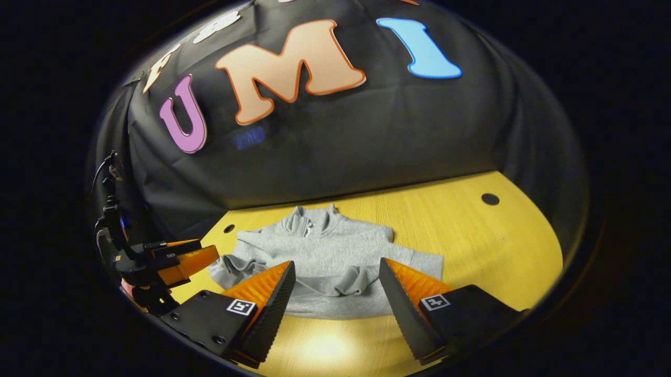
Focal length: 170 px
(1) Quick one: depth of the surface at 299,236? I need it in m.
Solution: 0.417
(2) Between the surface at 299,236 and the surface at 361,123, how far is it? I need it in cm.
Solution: 37.8
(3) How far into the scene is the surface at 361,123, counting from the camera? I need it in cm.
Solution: 41.9
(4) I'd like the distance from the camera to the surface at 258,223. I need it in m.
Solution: 0.525
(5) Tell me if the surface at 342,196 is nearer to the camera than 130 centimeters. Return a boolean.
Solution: true
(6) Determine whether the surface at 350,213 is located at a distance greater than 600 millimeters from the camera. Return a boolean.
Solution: false
